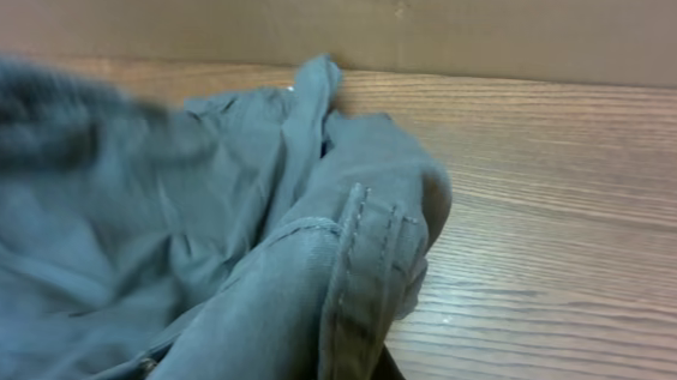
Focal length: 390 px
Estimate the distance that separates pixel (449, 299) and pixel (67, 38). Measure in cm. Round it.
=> 65
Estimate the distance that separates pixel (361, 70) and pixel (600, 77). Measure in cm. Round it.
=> 29
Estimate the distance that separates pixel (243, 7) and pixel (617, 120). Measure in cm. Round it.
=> 46
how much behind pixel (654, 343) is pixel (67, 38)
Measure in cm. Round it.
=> 21
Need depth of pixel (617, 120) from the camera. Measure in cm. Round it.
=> 44
